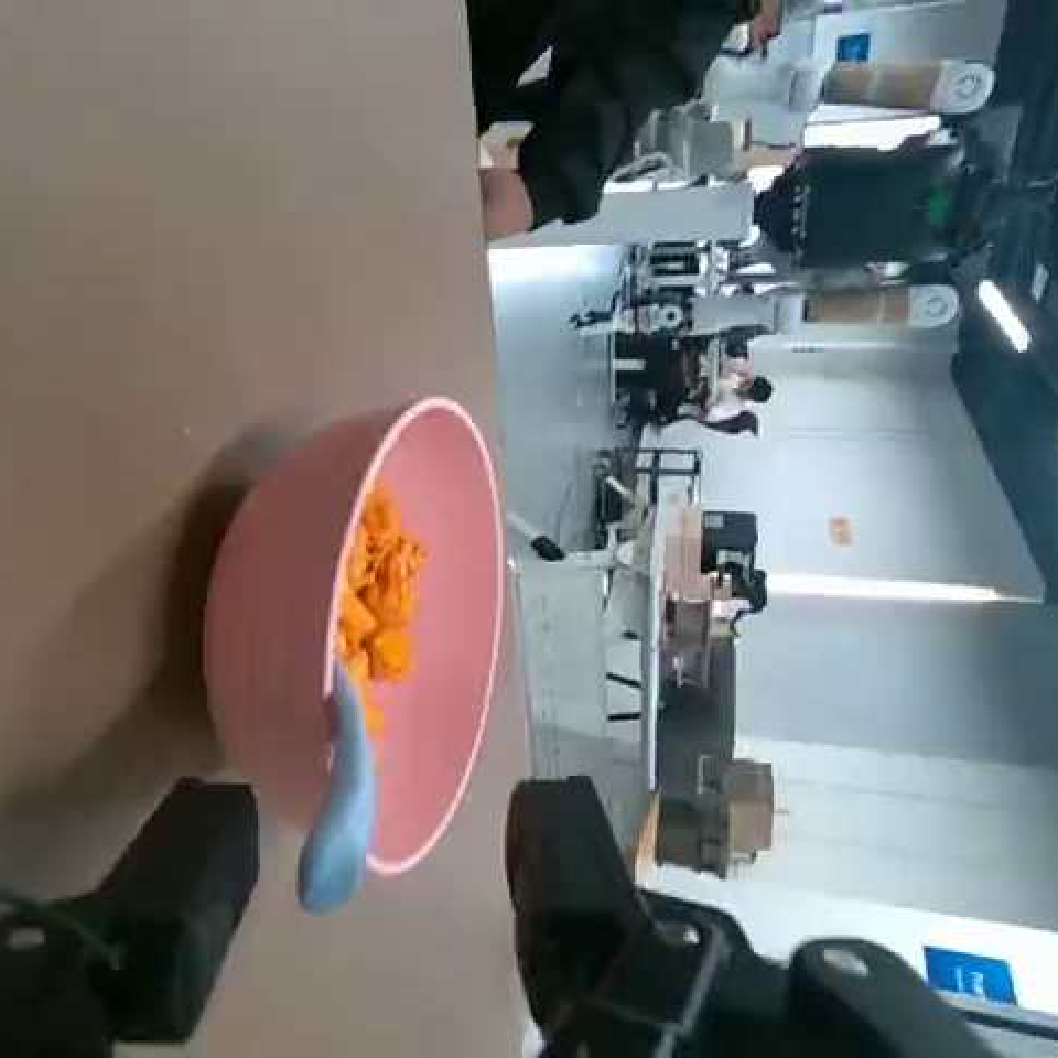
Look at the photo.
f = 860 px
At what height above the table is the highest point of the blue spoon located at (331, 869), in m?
0.079 metres.
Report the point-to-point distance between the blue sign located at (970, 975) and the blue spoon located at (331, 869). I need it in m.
4.118 metres.
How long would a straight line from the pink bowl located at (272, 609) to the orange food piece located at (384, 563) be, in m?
0.095 metres.
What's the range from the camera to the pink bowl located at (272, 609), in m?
0.195 metres.
